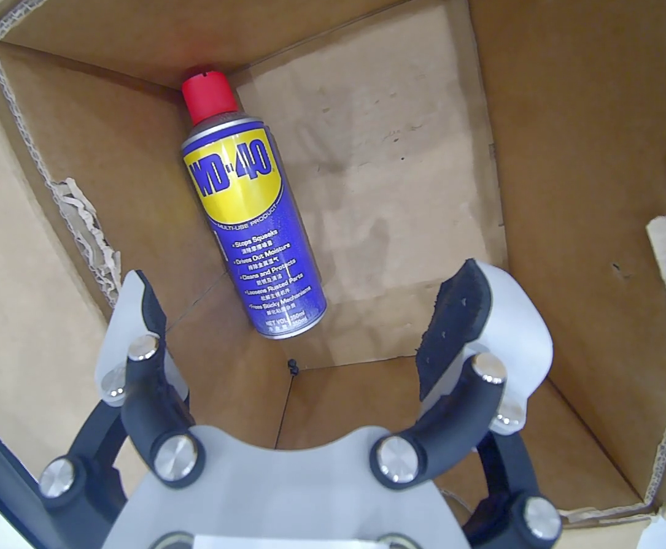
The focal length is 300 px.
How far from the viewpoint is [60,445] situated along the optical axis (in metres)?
0.144

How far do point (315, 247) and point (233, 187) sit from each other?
98mm

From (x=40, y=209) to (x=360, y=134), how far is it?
202 mm

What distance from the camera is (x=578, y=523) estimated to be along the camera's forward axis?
6.12 inches

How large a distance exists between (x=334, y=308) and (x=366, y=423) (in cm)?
10.0

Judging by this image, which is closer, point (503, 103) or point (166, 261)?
point (166, 261)

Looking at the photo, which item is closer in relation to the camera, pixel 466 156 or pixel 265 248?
pixel 265 248

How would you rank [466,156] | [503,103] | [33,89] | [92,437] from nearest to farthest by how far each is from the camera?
1. [92,437]
2. [33,89]
3. [503,103]
4. [466,156]

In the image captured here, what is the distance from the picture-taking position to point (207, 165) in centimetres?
17.8

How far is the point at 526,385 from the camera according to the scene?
77 mm

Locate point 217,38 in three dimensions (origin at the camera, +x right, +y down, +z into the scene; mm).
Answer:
(-66, -135, 150)

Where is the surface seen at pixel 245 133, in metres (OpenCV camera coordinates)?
(-0.057, -0.090, 0.178)

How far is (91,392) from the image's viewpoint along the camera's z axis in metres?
0.131

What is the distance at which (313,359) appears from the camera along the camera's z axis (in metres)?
0.310

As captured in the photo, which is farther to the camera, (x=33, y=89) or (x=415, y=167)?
(x=415, y=167)

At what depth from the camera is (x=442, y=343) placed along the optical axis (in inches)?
3.63

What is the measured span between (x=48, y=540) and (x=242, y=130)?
5.009ft

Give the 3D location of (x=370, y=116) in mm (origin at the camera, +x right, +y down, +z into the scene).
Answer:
(27, -119, 219)

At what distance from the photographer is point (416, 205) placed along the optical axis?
0.244 m

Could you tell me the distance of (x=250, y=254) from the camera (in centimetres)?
19.9

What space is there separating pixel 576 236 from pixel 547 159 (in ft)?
0.147

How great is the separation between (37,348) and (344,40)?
264mm

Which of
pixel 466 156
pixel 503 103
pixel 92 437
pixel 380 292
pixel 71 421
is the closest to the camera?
pixel 92 437
